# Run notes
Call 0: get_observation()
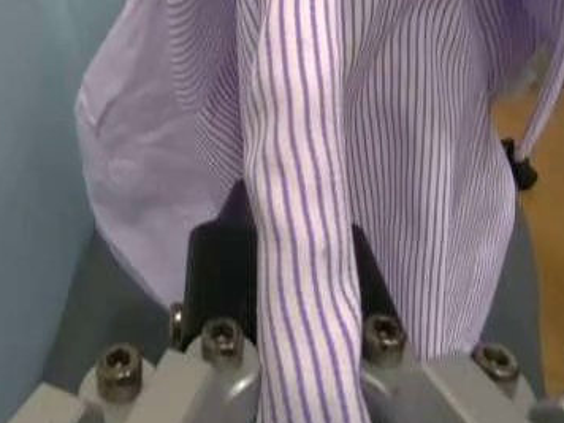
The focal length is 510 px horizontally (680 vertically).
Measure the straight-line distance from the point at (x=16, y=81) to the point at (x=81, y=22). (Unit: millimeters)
Around 132 mm, point to point.
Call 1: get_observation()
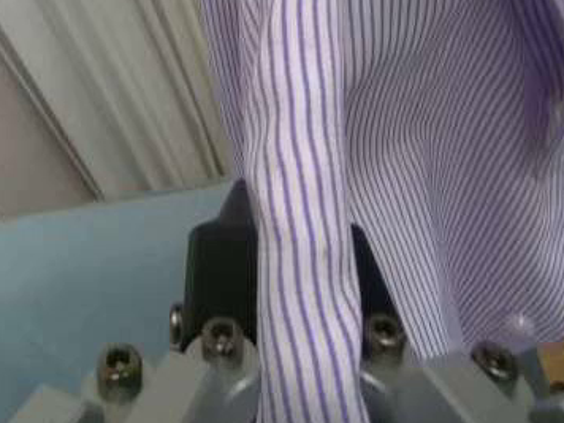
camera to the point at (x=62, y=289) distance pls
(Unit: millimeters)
Looks like 653 mm.
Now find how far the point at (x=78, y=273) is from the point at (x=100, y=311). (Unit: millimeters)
I'd say 58 mm.
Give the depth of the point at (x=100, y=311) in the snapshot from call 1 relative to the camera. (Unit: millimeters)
686 mm.
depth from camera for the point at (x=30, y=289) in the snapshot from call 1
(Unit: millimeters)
Around 642 mm.
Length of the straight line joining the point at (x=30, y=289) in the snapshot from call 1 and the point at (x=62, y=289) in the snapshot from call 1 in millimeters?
Around 41 mm.
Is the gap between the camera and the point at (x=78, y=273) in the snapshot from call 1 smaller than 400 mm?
no
